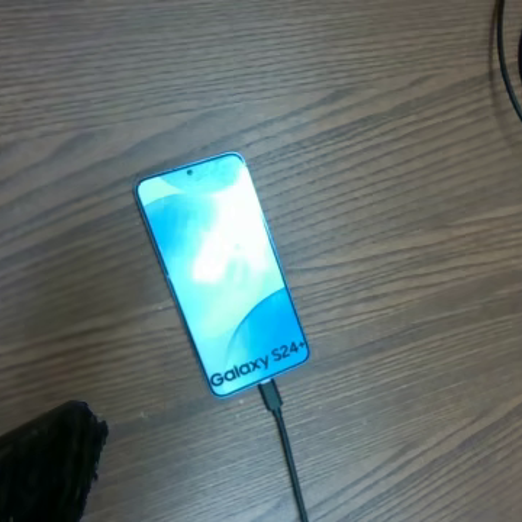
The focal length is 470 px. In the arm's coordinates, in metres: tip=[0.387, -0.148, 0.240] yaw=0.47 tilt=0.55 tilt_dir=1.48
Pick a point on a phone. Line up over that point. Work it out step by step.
Phone: pixel (199, 200)
Going straight down, the gripper lands at: (215, 311)
Error right in the picture ≈ -0.012 m
Error up in the picture ≈ 0.074 m
Picture right, in the arm's axes = (cos(yaw), sin(yaw)) = (cos(0.47), sin(0.47)) = (0.892, 0.453)
Picture up, in the arm's axes = (-sin(yaw), cos(yaw)) = (-0.453, 0.892)
Move = error right × picture right + error up × picture up = -0.012 × (0.892, 0.453) + 0.074 × (-0.453, 0.892) = (-0.044, 0.061) m
Target = tip + move = (0.387, -0.148) + (-0.044, 0.061) = (0.343, -0.087) m
Distance to move = √((-0.044)² + 0.061²) = 0.075 m
Lined up to begin with (within 0.02 m)? 0.075 ≥ 0.02, so no
